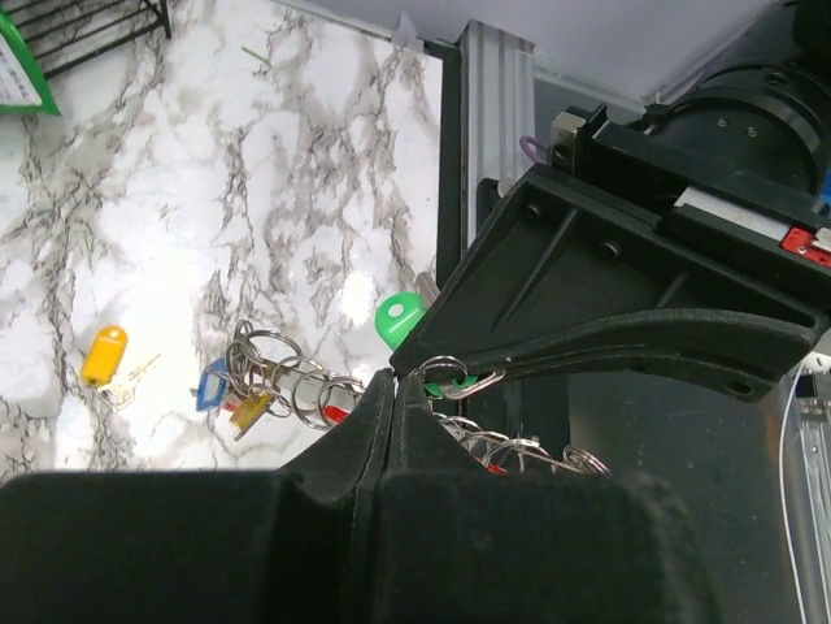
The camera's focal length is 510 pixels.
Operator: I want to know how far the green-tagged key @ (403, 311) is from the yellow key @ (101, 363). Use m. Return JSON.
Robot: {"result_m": 0.311}
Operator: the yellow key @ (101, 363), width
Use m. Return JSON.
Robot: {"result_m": 0.023}
